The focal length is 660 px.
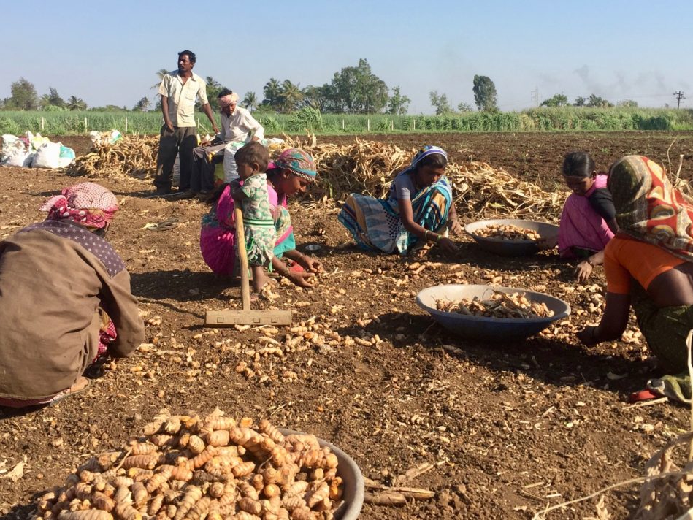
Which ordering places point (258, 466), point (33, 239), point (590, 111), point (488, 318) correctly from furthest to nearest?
point (590, 111) → point (488, 318) → point (33, 239) → point (258, 466)

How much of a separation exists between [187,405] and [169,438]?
116cm

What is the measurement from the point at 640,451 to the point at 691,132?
32.6 metres

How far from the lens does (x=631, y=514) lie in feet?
7.75

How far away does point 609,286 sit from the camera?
348 cm

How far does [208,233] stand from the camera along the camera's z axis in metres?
4.92

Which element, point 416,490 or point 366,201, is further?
point 366,201

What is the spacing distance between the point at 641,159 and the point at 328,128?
34.7m

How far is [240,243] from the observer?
4.37 metres

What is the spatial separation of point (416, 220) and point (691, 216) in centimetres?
302

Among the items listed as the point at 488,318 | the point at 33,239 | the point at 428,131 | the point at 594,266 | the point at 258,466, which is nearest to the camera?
the point at 258,466

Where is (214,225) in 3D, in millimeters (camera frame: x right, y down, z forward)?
(-976, -256, 4892)

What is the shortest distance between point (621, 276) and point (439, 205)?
2642 mm

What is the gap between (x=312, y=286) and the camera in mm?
5197

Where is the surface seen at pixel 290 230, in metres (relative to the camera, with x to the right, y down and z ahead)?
(-0.43, -0.23, 5.12)

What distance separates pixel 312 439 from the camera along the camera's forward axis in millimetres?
2225

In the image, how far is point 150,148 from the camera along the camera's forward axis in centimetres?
1311

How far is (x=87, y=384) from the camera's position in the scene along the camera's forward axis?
11.3 ft

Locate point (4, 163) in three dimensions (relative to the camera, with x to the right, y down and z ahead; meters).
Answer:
(-7.77, -2.20, 15.05)

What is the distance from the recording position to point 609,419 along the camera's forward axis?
3117mm

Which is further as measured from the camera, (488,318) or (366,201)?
(366,201)

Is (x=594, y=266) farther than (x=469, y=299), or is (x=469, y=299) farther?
(x=594, y=266)

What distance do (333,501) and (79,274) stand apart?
1694mm
